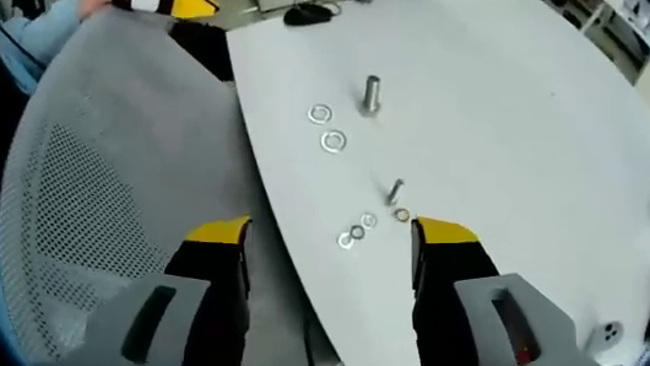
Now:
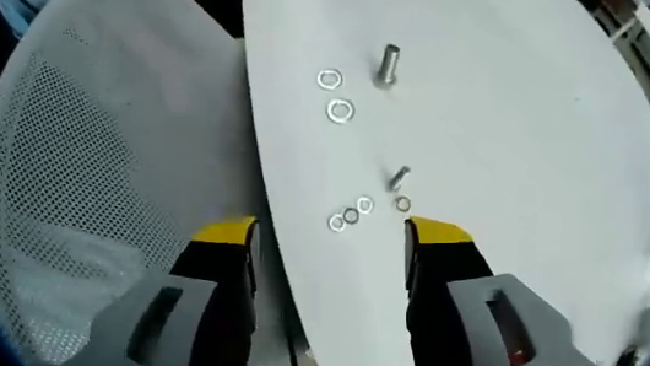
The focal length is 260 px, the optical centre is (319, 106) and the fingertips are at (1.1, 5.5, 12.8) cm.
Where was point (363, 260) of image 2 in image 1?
[374, 270]
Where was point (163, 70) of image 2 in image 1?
[163, 121]
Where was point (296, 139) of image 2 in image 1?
[296, 171]
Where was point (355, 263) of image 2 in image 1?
[366, 274]
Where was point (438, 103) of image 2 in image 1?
[421, 122]
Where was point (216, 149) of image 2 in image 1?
[218, 190]
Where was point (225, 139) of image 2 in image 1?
[226, 181]
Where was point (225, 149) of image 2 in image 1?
[226, 190]
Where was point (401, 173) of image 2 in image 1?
[396, 187]
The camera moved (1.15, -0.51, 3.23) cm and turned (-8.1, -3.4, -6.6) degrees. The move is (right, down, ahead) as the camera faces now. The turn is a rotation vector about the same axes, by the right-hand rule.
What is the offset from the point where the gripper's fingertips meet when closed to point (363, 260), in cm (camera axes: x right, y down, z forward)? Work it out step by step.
Match in image 1: (374, 270)
Lens distortion: too large to triangulate
Estimated depth ≈ 23.4 cm
Right of the camera ≈ 4.5 cm
Down from the camera ≈ 16.1 cm
Offset = (right, down, depth) − fingertips = (4.5, 16.1, 23.4) − (1.1, 5.5, 12.8) = (3.4, 10.6, 10.6) cm
Would the fingertips close on that exact spot? no
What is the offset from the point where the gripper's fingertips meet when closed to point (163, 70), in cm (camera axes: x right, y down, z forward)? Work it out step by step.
Match in image 1: (163, 121)
Lens distortion: too large to triangulate
Estimated depth ≈ 24.3 cm
Right of the camera ≈ -16.9 cm
Down from the camera ≈ -3.9 cm
Offset = (right, down, depth) − fingertips = (-16.9, -3.9, 24.3) − (1.1, 5.5, 12.8) = (-18.0, -9.4, 11.5) cm
Would the fingertips close on that exact spot? no
